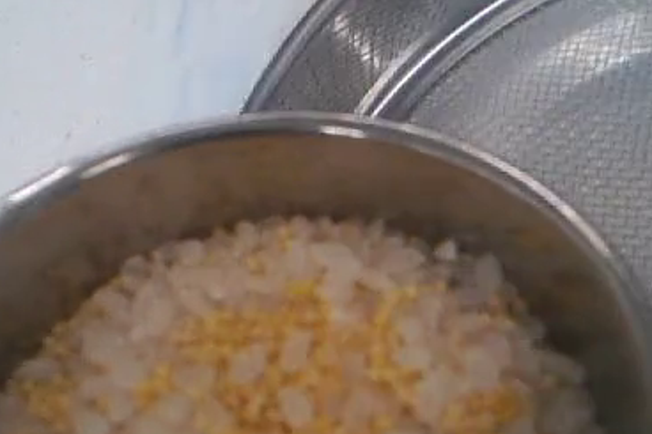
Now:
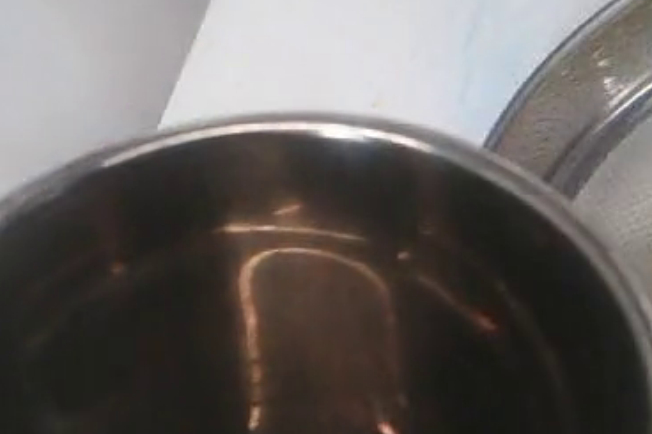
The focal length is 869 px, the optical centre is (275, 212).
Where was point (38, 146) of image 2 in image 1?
out of view
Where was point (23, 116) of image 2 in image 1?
out of view
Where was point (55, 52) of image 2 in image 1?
out of view
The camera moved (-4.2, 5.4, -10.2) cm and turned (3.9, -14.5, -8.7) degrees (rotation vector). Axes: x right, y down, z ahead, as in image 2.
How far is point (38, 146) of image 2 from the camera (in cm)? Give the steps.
Match in image 1: out of view, so can't triangulate
Depth ≈ 61.4 cm
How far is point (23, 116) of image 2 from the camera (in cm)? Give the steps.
Match in image 1: out of view, so can't triangulate
Depth ≈ 60.8 cm
